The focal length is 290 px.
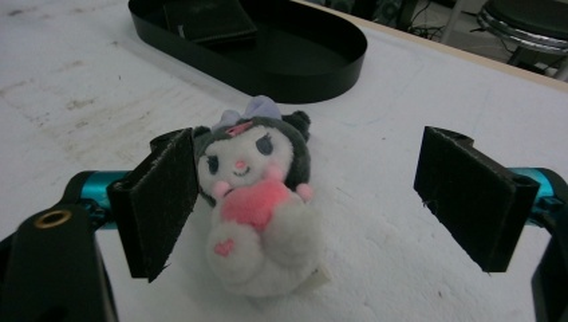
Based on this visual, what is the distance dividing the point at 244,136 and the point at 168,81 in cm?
17.0

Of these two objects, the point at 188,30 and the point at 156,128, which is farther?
the point at 188,30

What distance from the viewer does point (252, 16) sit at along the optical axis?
38.9cm

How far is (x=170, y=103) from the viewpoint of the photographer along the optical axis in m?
0.256

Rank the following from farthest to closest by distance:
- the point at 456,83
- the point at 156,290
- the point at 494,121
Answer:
the point at 456,83 → the point at 494,121 → the point at 156,290

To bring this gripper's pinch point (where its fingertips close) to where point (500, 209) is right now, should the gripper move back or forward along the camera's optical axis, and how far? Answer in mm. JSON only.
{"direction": "back", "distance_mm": 43}

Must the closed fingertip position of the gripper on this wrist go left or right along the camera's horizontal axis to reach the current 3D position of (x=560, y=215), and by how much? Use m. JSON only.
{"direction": "right", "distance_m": 0.057}

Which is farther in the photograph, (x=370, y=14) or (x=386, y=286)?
(x=370, y=14)

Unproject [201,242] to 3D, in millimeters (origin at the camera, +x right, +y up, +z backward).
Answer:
(-47, -47, -168)

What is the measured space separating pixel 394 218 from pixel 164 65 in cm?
26.5

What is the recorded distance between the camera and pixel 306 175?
161mm

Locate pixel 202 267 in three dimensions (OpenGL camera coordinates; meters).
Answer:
(-0.044, -0.058, -0.158)

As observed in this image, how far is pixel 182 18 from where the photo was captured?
0.348 meters

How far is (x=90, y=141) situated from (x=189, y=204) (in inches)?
6.66

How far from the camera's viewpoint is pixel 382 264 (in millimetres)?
164

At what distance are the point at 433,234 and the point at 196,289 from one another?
0.467 feet

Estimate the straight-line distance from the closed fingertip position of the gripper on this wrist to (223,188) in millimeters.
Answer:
49

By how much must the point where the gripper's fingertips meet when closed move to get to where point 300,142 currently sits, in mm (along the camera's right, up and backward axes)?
(1, 16, -49)

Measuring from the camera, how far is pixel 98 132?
0.747ft

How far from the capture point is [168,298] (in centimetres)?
14.6

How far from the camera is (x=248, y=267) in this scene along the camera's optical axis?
0.114 metres

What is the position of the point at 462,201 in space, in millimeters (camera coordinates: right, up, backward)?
(52, -12, -83)

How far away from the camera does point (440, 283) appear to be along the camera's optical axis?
158mm

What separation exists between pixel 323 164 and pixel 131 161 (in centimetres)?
13.8

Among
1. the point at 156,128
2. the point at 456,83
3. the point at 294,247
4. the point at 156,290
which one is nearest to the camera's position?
the point at 294,247

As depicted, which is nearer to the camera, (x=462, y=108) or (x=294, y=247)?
(x=294, y=247)

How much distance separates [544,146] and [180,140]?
291mm
